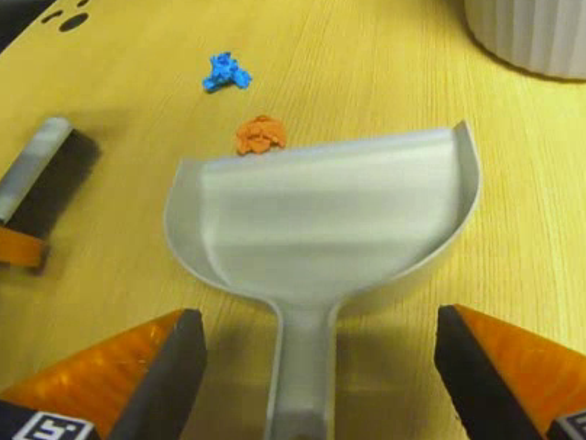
- Estimate depth: the point at (282, 135). Give it in cm. Return JSON.
- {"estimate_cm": 34.7}
- Estimate depth: the point at (54, 339). Give it in cm. Return JSON.
- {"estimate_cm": 29.2}
- Estimate depth: the point at (476, 3). Give it in cm. Return JSON.
- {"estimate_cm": 31.6}
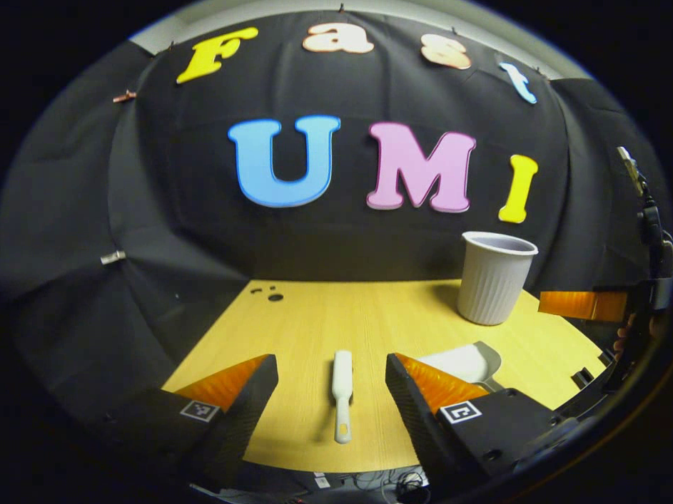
- Estimate depth: the point at (307, 231). Give it in cm. Return JSON.
- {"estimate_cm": 73.1}
- Estimate depth: the point at (219, 298). Give it in cm. Return JSON.
- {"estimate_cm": 79.0}
- Estimate depth: the point at (407, 252). Give it in cm. Return JSON.
- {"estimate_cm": 77.0}
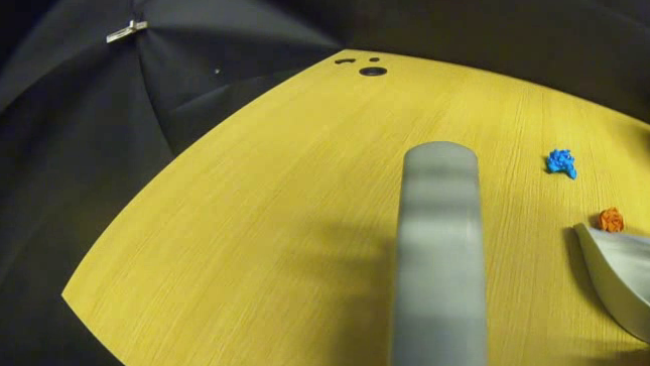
- Estimate depth: the point at (296, 248). Give it in cm. Return JSON.
- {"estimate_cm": 28.3}
- Estimate depth: the point at (421, 156). Give it in cm. Return JSON.
- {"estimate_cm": 14.4}
- Estimate depth: the point at (375, 349). Give it in cm. Return JSON.
- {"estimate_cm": 19.7}
